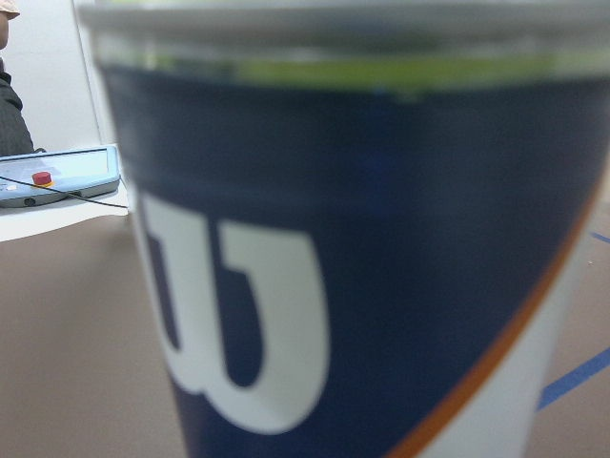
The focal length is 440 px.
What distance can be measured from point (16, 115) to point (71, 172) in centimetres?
52.1

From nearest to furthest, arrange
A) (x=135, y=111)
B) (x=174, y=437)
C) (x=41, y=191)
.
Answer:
(x=135, y=111)
(x=174, y=437)
(x=41, y=191)

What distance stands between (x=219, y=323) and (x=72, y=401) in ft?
0.605

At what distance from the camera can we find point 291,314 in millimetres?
142

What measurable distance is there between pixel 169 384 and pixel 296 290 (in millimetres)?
184

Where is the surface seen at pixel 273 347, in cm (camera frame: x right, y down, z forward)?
(-1.0, 3.8, 14.5)

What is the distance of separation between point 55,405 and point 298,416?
207 mm

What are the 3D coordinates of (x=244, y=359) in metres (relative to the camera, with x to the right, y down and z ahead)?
(-0.021, 0.044, 0.151)

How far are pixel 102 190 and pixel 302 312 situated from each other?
0.780m

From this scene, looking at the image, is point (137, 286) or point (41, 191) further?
point (41, 191)

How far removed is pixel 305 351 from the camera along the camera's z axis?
0.466ft

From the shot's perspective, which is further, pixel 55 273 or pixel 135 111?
pixel 55 273

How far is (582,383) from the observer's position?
294 millimetres

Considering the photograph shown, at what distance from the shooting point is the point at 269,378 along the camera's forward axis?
0.482ft

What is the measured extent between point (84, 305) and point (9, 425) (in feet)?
0.382

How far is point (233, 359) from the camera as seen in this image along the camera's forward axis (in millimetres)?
155

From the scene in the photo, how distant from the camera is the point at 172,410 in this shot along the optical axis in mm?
274

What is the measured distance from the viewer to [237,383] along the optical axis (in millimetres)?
155

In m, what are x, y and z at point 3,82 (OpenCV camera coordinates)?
(-0.872, -0.428, 1.270)

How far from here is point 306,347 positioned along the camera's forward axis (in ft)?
0.465

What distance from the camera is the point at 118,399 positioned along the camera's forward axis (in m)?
0.281

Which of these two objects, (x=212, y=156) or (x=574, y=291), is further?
(x=574, y=291)

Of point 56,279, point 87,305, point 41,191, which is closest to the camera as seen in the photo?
point 87,305
